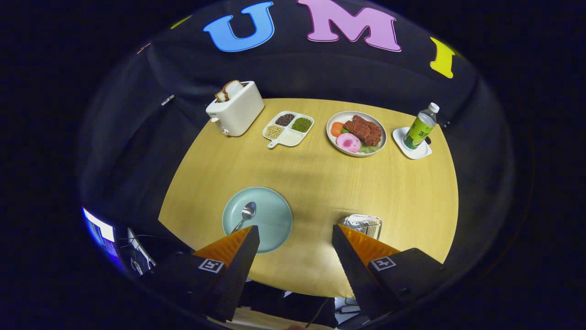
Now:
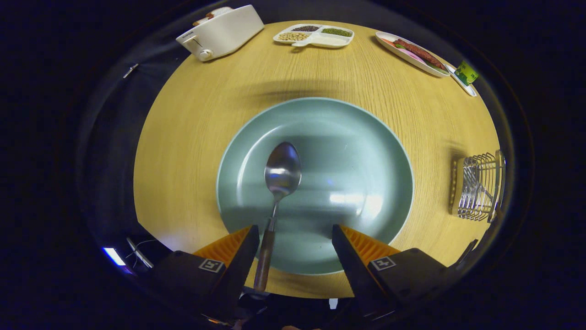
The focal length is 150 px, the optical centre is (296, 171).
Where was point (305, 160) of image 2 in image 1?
[256, 210]
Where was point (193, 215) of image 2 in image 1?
[207, 224]
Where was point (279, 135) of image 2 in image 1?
[250, 199]
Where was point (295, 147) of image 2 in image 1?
[255, 204]
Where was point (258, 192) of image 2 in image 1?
[237, 217]
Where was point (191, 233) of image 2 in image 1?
[202, 232]
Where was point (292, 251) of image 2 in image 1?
hidden
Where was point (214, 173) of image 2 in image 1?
[223, 208]
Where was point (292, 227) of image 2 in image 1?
hidden
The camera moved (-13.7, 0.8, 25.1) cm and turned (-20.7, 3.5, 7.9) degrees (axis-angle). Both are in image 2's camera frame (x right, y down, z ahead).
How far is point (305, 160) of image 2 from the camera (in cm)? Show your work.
In image 1: (256, 210)
Lens distortion: too large to triangulate
Estimated depth ≈ 16.3 cm
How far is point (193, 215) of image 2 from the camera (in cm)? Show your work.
In image 1: (207, 224)
Lens distortion: too large to triangulate
Estimated depth ≈ 18.8 cm
